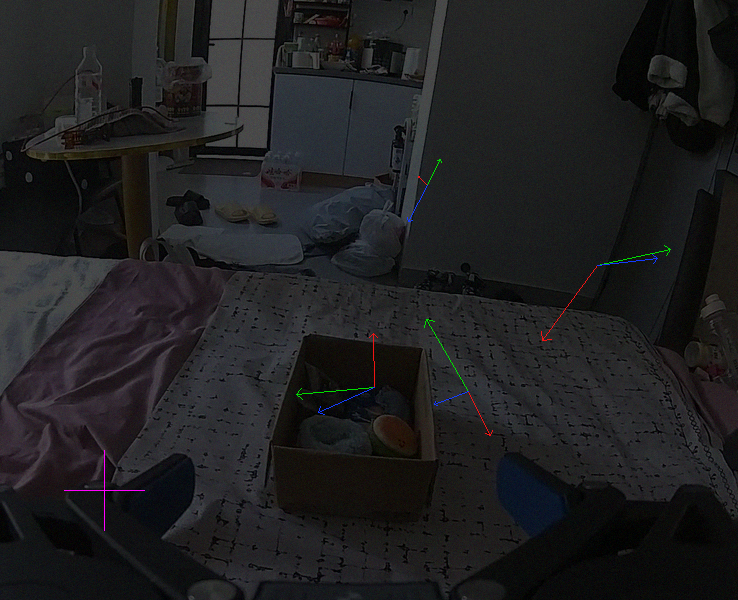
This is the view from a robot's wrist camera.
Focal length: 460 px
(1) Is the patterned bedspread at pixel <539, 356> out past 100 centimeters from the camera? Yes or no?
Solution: No
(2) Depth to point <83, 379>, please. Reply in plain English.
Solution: About 57.2 centimeters.
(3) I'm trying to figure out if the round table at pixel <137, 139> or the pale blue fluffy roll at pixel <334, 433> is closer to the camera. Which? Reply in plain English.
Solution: That would be the pale blue fluffy roll.
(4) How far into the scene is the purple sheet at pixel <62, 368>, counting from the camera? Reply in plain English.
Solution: Estimated at 58.4 centimeters.
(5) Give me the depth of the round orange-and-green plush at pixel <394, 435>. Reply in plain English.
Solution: 46.9 centimeters or so.
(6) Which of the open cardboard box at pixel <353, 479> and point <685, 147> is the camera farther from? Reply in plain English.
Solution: My answer is point <685, 147>.
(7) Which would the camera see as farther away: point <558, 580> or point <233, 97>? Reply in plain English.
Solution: Point <233, 97> is further away.
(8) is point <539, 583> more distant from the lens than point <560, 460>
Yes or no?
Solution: No
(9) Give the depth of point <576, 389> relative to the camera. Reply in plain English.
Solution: Its depth is about 70.9 centimeters.
